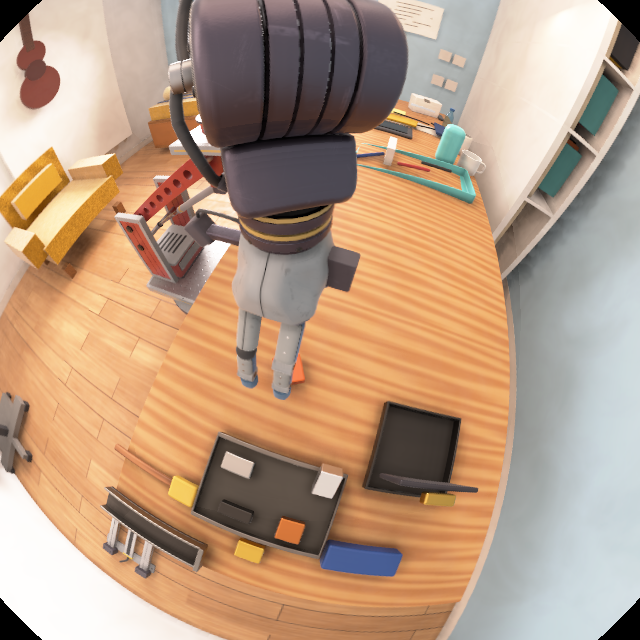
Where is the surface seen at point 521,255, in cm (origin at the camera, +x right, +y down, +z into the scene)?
(117.1, -37.5, 112.8)

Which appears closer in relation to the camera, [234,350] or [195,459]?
[195,459]

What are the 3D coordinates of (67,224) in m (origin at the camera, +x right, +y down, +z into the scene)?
(-1.820, -0.688, 1.098)

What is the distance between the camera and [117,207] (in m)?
1.56

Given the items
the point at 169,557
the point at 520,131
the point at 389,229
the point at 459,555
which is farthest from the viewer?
the point at 520,131

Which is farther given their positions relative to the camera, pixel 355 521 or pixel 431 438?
pixel 431 438

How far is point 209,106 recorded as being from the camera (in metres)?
0.05

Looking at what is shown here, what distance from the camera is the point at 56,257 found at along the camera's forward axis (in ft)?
3.58

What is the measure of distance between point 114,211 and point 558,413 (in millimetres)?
3456

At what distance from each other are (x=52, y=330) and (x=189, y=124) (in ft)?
7.42

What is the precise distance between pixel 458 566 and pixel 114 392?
5.194 ft

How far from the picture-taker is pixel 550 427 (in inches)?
30.25

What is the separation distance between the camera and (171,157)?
2114 mm

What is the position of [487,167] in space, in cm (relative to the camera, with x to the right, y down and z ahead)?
(110.5, -100.6, 121.8)

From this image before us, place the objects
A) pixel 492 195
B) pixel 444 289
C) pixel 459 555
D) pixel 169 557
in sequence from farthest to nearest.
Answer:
pixel 492 195 > pixel 169 557 > pixel 444 289 > pixel 459 555

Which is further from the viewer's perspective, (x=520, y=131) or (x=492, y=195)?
(x=492, y=195)

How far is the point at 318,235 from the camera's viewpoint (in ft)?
0.46

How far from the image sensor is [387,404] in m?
0.41

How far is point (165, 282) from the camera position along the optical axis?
3.421 feet

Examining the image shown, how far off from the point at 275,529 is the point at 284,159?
0.46m

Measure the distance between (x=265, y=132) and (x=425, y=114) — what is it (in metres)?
2.05

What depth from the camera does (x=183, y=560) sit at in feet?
0.81

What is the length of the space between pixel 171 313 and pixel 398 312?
1.26 metres
